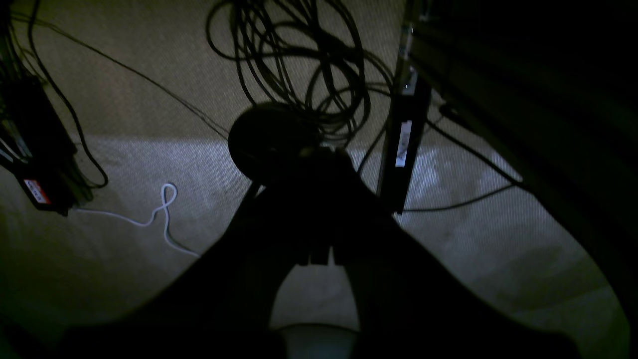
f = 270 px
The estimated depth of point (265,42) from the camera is 61.2 cm.
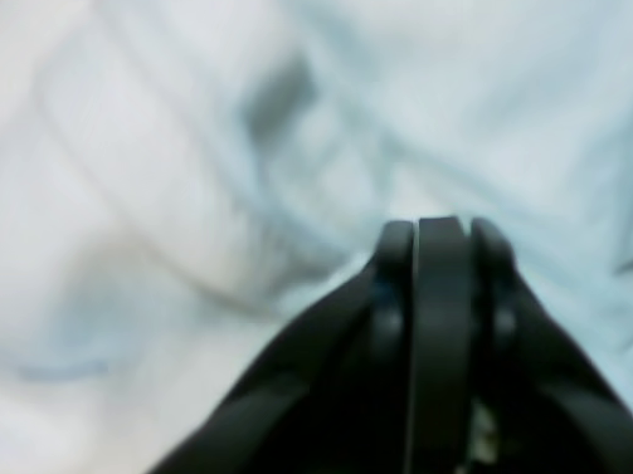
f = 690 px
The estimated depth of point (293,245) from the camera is 14.3 cm.
